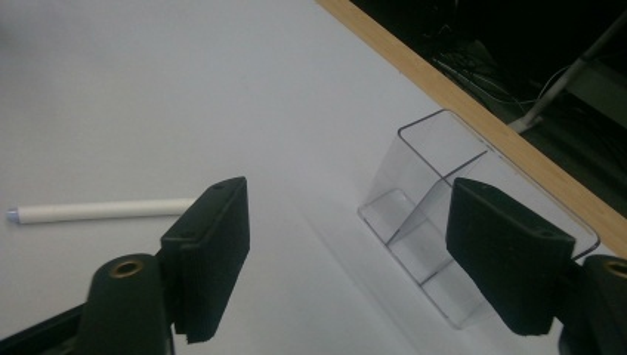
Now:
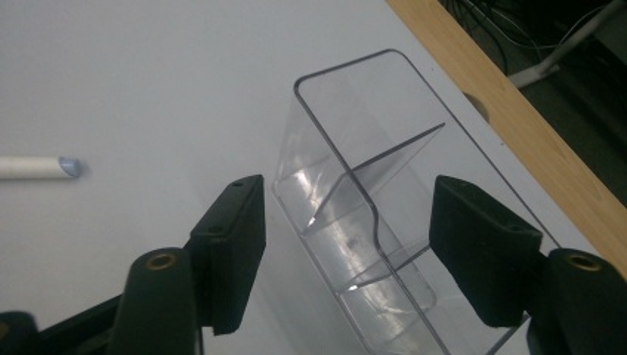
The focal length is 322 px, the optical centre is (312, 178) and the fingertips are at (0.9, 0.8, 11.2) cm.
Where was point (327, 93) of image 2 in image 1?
[418, 135]
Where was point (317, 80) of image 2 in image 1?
[411, 128]
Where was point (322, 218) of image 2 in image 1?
[403, 230]
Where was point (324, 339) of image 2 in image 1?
[419, 319]
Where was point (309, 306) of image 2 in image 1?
[403, 296]
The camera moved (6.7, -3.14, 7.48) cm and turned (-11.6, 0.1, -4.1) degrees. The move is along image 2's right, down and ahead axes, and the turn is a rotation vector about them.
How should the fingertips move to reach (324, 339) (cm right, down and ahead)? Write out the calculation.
Same point in image 1: (419, 319)
Lens distortion: small
Without the rotation = (419, 319) rotated by (11.6, -0.1, 4.1) degrees = (404, 253)
Parallax in y = 253 − 339 = -86 px
Pixels from centre = 253 − 178 = 75 px
Depth = (focal length × move down − pixels from centre × move ahead) ÷ parallax = (322 × (-3.14) − 75 × 7.48) ÷ (-86) = (-1011.08 − 561) ÷ (-86) = -1572.08 ÷ (-86) = 18.3 cm
Right of the camera = (x − centre x) × depth ÷ focal length = (324 − 312) × 18.3 ÷ 322 = 0.7 cm
Down from the camera = (y − centre y) × depth ÷ focal length = (339 − 178) × 18.3 ÷ 322 = 9.2 cm
From the fingertips = (right, down, depth) − fingertips = (0.7, 9.2, 18.3) − (0.9, 0.8, 11.2) = (-0.2, 8.4, 7.1) cm
Between the fingers? no
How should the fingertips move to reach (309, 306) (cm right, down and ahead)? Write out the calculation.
Same point in image 1: (403, 296)
Lens distortion: small
Without the rotation = (403, 296) rotated by (11.6, -0.1, 4.1) degrees = (392, 232)
Parallax in x = 392 − 309 = 83 px
Pixels from centre = 392 − 312 = 80 px
Depth = (focal length × move right − pixels from centre × move ahead) ÷ parallax = (322 × 6.7 − 80 × 7.48) ÷ 83 = (2157.4 − 598.4) ÷ 83 = 1559 ÷ 83 = 18.8 cm
Right of the camera = (x − centre x) × depth ÷ focal length = (309 − 312) × 18.8 ÷ 322 = -0.2 cm
Down from the camera = (y − centre y) × depth ÷ focal length = (306 − 178) × 18.8 ÷ 322 = 7.5 cm
From the fingertips = (right, down, depth) − fingertips = (-0.2, 7.5, 18.8) − (0.9, 0.8, 11.2) = (-1.1, 6.7, 7.6) cm
Between the fingers? no
